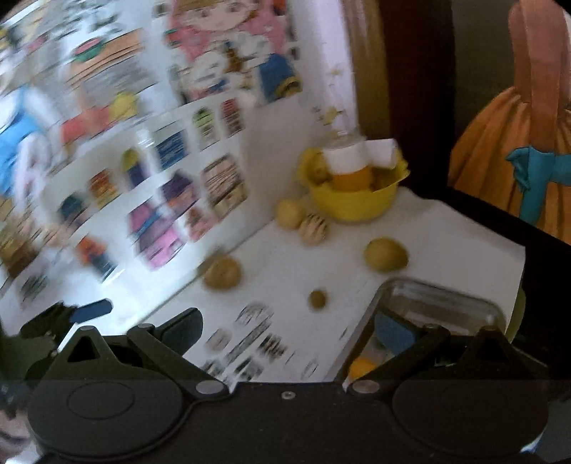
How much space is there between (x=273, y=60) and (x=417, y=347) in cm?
49.5

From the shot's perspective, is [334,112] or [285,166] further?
[285,166]

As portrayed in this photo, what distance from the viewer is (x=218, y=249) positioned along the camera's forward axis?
48.3 centimetres

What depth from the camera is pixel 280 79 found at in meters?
0.425

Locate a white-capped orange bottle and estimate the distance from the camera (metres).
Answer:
(352, 168), 0.450 metres

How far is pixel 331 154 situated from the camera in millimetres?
446

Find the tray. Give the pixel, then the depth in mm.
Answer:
[439, 303], 344 mm

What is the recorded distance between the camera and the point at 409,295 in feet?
1.217

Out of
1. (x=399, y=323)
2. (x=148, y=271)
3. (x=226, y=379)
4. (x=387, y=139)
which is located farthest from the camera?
(x=387, y=139)

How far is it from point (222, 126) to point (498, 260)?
1.754 feet

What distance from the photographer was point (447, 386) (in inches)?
1.95

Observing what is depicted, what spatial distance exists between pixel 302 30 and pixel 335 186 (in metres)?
0.335

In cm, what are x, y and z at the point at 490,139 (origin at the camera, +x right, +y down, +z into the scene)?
(51.0, -27.1, 48.7)

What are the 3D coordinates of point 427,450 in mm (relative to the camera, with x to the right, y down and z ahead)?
(25, 37, 33)

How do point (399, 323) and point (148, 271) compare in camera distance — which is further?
point (148, 271)

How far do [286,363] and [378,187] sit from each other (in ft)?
1.197

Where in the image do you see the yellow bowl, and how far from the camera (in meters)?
(352, 202), 0.445 meters

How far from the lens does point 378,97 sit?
1.489 feet

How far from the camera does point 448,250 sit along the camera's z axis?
0.418 meters

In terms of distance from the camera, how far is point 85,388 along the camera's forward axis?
0.043m
